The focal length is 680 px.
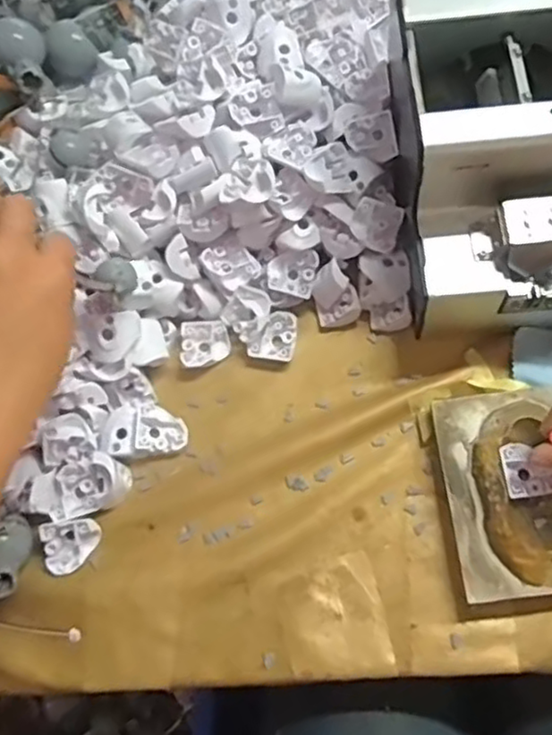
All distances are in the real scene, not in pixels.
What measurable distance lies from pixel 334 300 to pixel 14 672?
0.964ft

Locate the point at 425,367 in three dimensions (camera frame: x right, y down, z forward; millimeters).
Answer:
(100, -3, 443)

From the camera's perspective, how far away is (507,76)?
1.194ft

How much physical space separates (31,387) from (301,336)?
0.619ft

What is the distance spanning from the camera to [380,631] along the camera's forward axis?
408 millimetres

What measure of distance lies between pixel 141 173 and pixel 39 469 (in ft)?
0.647

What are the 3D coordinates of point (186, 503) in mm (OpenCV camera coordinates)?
(-54, 82, 442)

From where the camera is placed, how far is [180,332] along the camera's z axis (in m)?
0.466

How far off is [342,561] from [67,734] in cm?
27.7

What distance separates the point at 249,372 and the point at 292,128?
164 mm

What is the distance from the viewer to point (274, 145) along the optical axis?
0.427 meters

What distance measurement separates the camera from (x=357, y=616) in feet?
1.350

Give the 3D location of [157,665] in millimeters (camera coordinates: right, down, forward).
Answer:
(-67, 169, 418)

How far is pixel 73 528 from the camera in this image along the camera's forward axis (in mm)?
432

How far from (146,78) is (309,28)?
12.2 centimetres

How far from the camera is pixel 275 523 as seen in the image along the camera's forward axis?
43.0cm

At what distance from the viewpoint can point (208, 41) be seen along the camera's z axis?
44.4cm

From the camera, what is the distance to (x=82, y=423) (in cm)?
44.7
